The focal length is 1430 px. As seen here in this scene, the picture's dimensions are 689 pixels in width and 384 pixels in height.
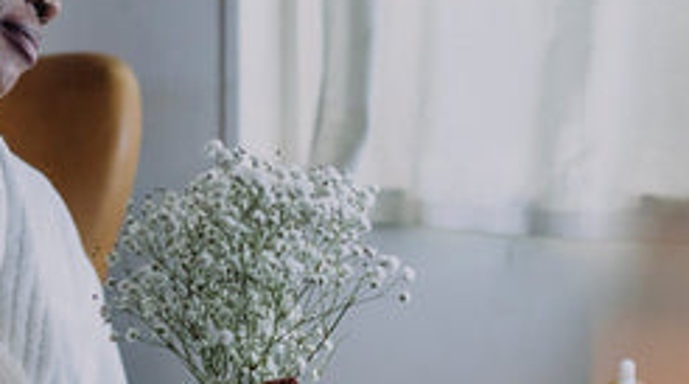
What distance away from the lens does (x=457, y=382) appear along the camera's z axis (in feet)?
5.69

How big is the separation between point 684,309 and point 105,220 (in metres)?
0.64

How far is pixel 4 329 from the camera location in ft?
3.47

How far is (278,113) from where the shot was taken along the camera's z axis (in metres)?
1.80

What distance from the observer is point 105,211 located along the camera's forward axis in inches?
62.2

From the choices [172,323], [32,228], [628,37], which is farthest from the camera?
[628,37]

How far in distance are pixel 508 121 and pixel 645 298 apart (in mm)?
248

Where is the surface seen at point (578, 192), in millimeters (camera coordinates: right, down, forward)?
(258, 0, 1639)

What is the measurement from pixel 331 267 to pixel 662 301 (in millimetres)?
759

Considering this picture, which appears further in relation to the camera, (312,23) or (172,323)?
(312,23)

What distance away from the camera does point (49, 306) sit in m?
1.10

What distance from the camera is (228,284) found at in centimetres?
93

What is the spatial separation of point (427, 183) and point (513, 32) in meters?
0.20

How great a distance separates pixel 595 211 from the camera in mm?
1630

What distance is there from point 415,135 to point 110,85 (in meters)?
0.37

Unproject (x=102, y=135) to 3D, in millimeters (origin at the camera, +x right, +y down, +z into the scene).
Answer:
(-271, -63, 1591)

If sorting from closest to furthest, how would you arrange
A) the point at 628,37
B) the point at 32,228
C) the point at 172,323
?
the point at 172,323, the point at 32,228, the point at 628,37

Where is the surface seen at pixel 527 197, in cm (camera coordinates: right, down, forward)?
(21, 1, 166)

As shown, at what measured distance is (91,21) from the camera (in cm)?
191

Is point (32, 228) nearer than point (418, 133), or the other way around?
point (32, 228)

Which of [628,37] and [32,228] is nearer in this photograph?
[32,228]

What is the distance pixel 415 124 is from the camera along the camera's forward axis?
171cm

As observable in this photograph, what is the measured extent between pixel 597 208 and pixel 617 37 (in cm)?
19
